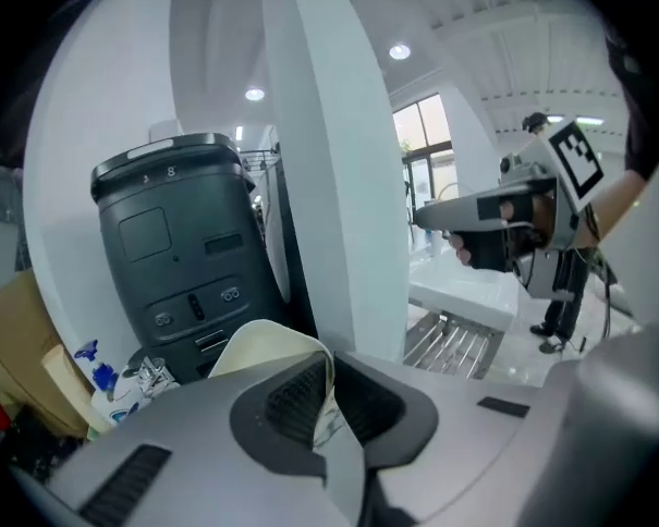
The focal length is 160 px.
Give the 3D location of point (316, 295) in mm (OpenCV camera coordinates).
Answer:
(-37, 92, 463)

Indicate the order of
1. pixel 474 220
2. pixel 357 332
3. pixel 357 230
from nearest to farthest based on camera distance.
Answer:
1. pixel 474 220
2. pixel 357 230
3. pixel 357 332

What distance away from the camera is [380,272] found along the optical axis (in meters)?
0.355

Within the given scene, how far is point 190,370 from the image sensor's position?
40.5cm

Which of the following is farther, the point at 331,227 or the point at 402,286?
the point at 402,286

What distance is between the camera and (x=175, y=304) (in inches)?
15.05

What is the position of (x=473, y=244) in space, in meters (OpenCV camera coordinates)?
(0.152, -0.021, 0.142)

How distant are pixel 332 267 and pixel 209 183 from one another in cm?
45.0

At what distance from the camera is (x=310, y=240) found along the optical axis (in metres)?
0.397

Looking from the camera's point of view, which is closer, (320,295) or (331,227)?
(331,227)

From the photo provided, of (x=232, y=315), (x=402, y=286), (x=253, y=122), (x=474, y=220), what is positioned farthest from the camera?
(x=253, y=122)

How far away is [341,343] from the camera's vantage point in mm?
406

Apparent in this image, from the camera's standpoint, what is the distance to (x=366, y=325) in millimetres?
357

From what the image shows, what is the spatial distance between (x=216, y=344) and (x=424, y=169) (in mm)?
5626

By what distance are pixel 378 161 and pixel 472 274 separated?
451 millimetres

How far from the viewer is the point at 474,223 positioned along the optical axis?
110mm

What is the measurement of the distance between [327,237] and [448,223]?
230 mm

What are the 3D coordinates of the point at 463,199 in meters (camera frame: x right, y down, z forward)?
(0.113, -0.054, 0.112)

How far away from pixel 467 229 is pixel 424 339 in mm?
1065

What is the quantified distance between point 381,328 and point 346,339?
0.311 feet

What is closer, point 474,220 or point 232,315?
point 474,220

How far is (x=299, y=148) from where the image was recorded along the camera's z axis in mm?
316

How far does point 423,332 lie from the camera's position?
39.29 inches
